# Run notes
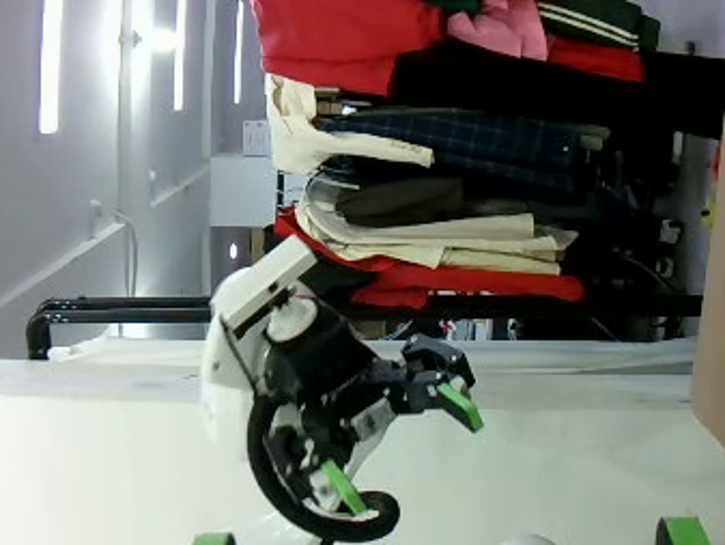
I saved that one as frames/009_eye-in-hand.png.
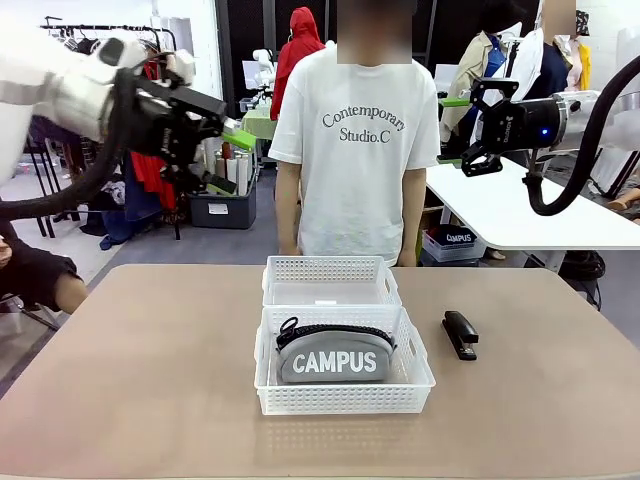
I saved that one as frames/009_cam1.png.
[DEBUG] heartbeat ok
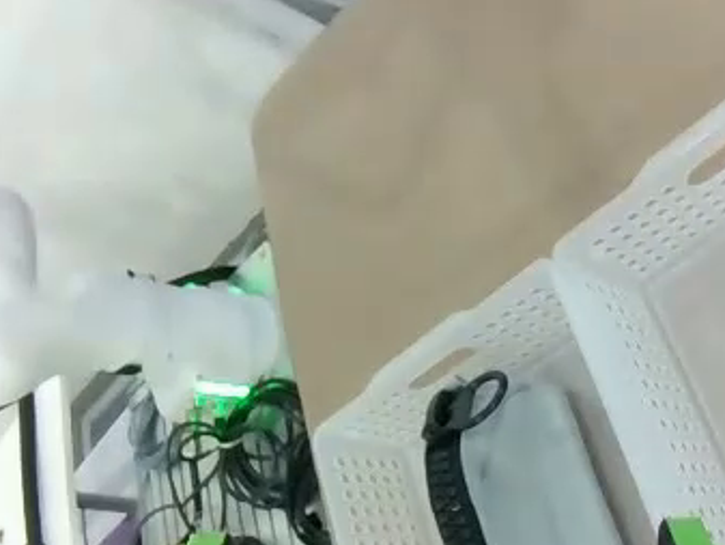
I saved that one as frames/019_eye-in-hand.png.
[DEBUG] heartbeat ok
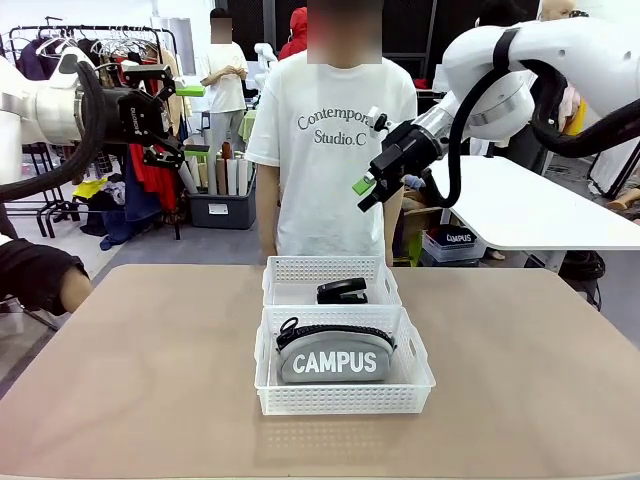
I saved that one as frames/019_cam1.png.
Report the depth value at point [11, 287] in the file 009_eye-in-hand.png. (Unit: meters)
2.57 m
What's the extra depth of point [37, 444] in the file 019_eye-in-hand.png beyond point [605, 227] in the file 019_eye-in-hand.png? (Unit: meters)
0.78 m
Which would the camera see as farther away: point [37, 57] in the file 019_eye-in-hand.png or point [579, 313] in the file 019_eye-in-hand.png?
Point [37, 57] in the file 019_eye-in-hand.png
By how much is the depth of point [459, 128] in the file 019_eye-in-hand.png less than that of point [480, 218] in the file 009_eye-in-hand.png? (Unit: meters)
1.28 m
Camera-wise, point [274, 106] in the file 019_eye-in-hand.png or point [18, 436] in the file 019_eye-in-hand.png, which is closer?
Point [274, 106] in the file 019_eye-in-hand.png
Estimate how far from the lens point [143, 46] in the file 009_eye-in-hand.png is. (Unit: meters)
3.85 m
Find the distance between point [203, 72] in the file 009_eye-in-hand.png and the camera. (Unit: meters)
4.98 m
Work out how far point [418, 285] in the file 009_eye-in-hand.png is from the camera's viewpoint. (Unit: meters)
2.00 m
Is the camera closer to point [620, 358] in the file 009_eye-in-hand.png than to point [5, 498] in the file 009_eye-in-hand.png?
No
